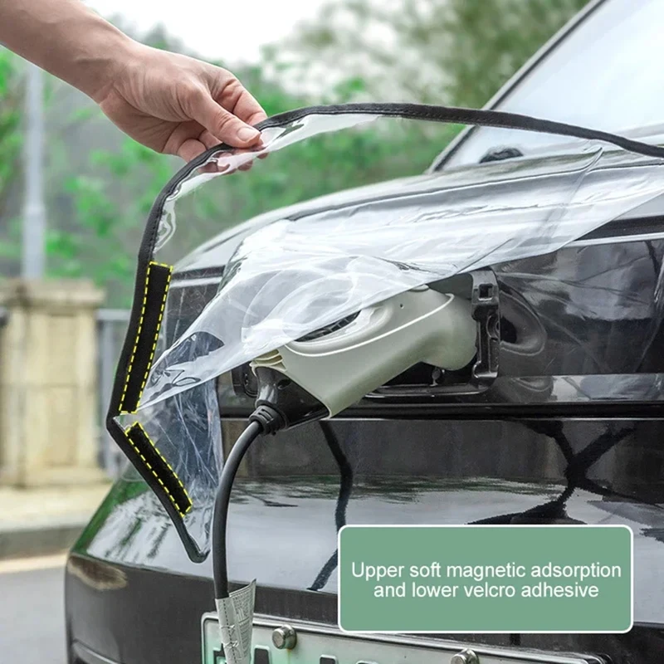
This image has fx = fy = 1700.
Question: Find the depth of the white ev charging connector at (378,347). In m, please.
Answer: The camera is 1.44 m from the white ev charging connector at (378,347).

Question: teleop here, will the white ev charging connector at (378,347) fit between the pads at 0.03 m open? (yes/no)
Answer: no

